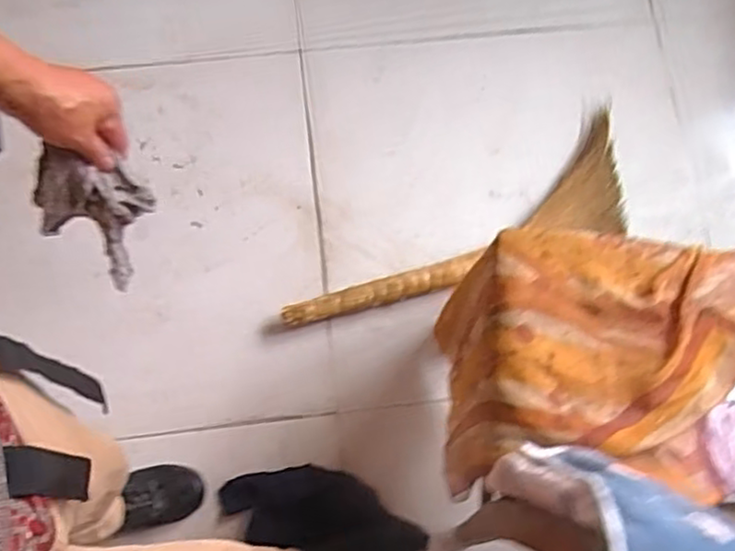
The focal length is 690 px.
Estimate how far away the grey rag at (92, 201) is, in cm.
63.5
